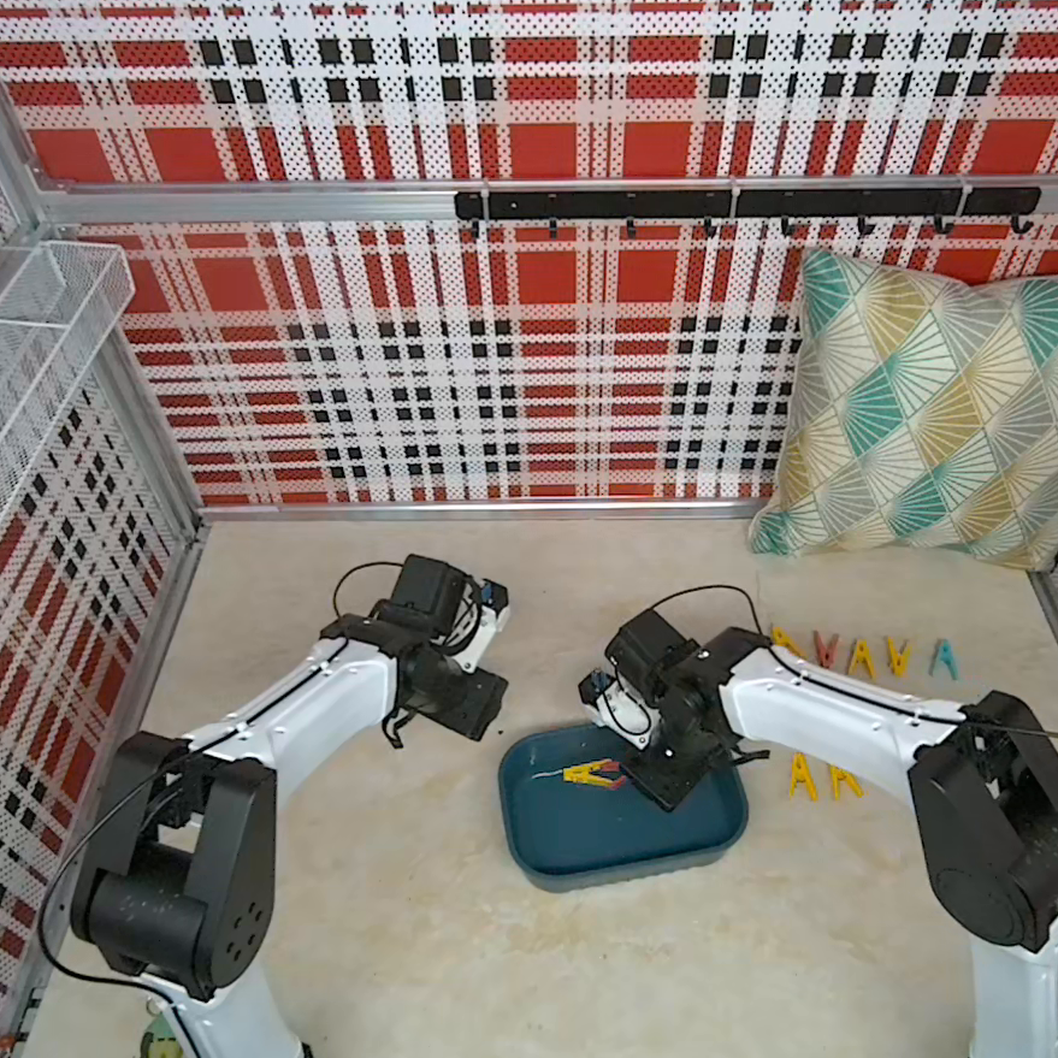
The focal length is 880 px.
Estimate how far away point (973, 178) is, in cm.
90.7
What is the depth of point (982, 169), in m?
0.905
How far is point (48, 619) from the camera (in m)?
0.959
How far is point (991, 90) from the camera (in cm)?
85.9
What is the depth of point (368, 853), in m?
0.923
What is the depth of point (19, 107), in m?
0.855
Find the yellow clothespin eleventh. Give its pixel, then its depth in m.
(803, 780), 0.967 m
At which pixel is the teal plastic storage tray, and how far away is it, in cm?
(566, 825), 94.7 cm
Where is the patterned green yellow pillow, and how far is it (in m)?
(923, 412), 0.957 m
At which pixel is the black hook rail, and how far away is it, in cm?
(844, 205), 92.3 cm
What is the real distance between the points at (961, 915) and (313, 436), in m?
0.985
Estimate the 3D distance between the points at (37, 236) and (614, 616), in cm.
75.6
